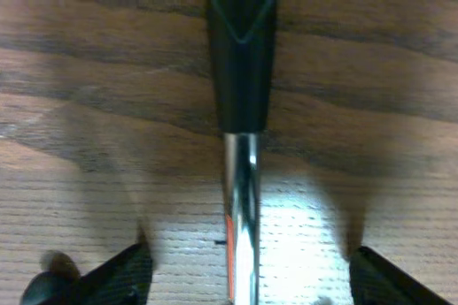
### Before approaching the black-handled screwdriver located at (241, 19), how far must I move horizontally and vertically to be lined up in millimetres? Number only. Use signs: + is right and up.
(-1, 72)

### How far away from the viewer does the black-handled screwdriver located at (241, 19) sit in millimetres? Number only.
60

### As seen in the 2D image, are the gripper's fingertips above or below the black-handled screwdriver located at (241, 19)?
below

